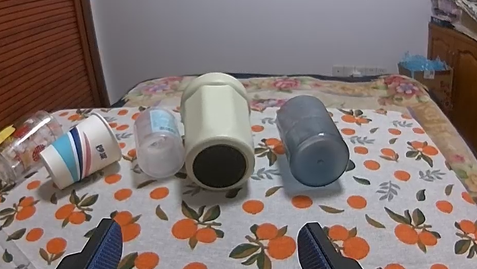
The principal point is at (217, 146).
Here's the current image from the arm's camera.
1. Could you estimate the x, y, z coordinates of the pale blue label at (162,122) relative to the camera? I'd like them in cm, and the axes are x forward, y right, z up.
(36.4, -5.4, 2.2)
